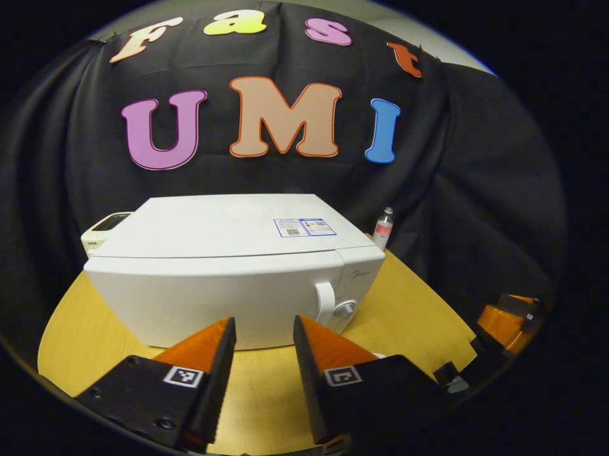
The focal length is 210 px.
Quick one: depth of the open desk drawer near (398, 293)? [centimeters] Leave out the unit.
not in frame

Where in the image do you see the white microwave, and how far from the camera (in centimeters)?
(239, 278), 20.2 centimeters

